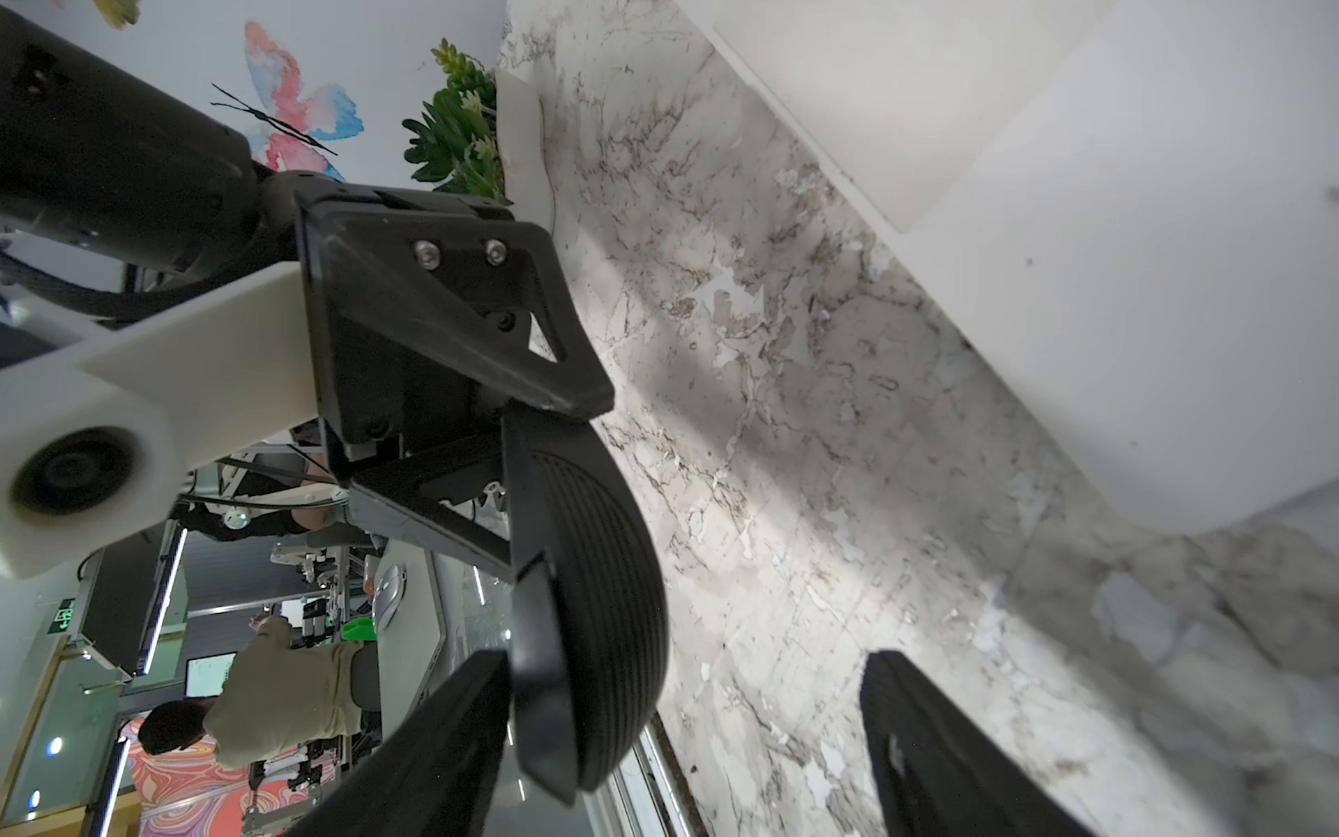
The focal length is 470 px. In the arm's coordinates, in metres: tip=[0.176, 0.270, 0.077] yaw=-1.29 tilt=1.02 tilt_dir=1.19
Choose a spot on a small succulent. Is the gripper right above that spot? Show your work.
Small succulent: pixel (457, 130)
Where the gripper would land: (675, 682)
Error right in the image ≈ -0.277 m
Error up in the image ≈ 0.265 m
Image right, in the arm's axes = (cos(yaw), sin(yaw)) = (cos(-1.29), sin(-1.29)) = (0.277, -0.961)
Image up, in the arm's axes = (-sin(yaw), cos(yaw)) = (0.961, 0.277)
Move = error right * image right + error up * image up = -0.277 * (0.277, -0.961) + 0.265 * (0.961, 0.277) = (0.178, 0.340) m
New position = tip + move = (0.176, 0.270) + (0.178, 0.340) = (0.354, 0.610) m
Length of the move = sqrt(0.178^2 + 0.340^2) = 0.384 m
Lined up (within 0.02 m)? 0.384 >= 0.02, so no
